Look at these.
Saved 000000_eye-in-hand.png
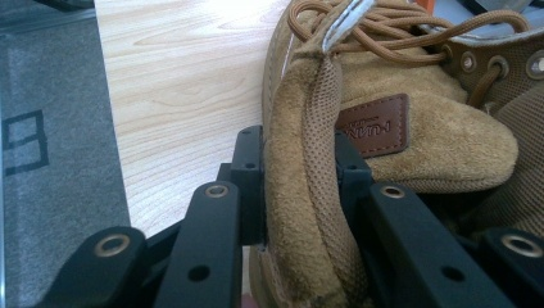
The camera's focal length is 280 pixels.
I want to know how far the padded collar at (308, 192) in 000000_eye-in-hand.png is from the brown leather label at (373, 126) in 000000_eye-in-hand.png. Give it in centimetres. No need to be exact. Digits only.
4
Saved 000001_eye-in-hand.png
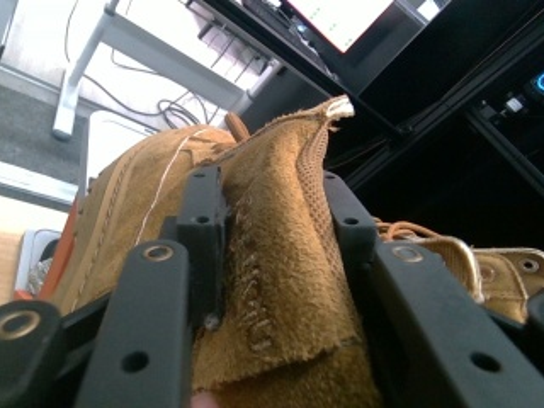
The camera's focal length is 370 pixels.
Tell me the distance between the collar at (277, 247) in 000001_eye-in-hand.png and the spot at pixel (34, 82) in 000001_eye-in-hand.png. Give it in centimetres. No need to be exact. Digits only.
170
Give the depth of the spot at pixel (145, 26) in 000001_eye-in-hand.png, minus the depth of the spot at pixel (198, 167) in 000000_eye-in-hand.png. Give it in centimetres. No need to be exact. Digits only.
131
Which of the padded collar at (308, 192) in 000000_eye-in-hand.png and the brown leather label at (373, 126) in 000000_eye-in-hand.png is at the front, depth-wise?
padded collar
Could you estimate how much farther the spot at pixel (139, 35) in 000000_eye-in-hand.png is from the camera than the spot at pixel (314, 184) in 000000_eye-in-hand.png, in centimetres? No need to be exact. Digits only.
17
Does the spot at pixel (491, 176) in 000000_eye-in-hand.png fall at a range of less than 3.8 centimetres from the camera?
No
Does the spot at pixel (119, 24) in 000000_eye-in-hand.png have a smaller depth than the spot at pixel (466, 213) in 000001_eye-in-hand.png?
Yes
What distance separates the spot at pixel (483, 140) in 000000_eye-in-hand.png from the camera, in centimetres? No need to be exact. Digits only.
10
